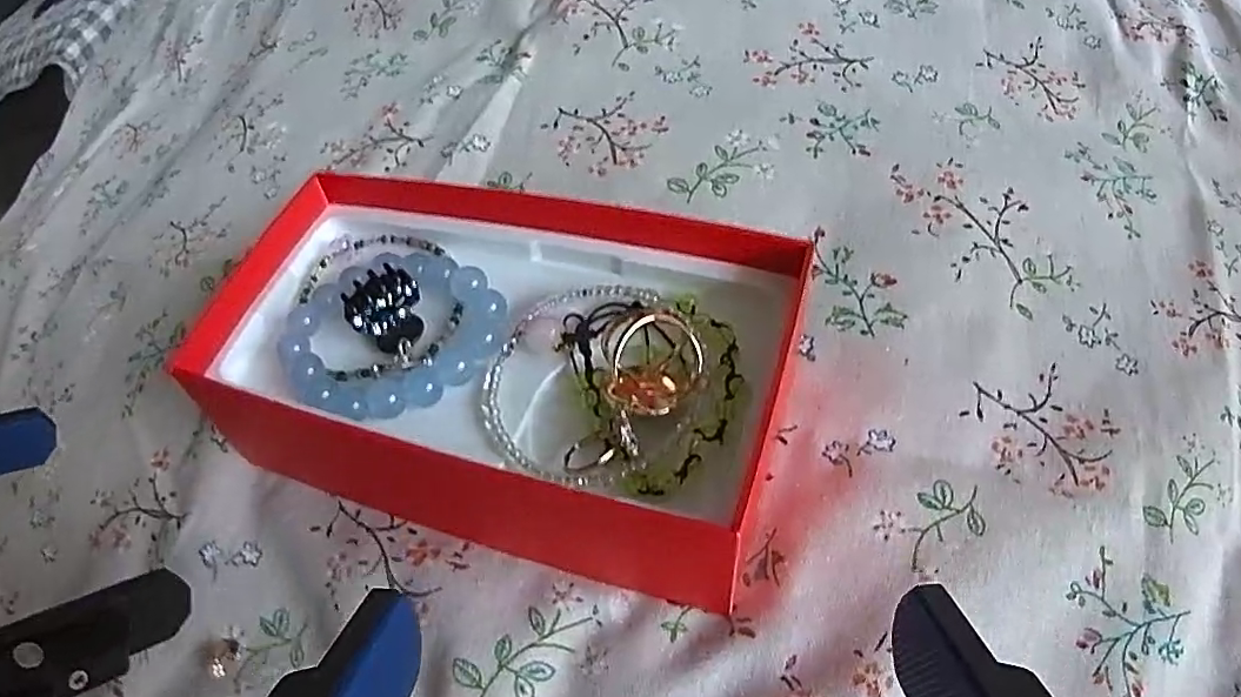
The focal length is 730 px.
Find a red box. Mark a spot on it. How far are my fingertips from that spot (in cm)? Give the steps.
Where the fingertips would meet: pixel (663, 604), depth ~ 12.9 cm
Red box: pixel (639, 545), depth ~ 17.3 cm
Forward = object depth - fingertip depth = 17.3 - 12.9 = 4.4 cm
Right of the fingertips ~ -0.6 cm
Down from the fingertips ~ -0.2 cm
Distance = sqrt(forward**2 + right**2 + down**2) = sqrt(4.4**2 + (-0.6)**2 + (-0.2)**2) = 4.4 cm
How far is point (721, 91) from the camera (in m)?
0.312
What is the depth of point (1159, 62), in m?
0.286
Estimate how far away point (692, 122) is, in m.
0.301
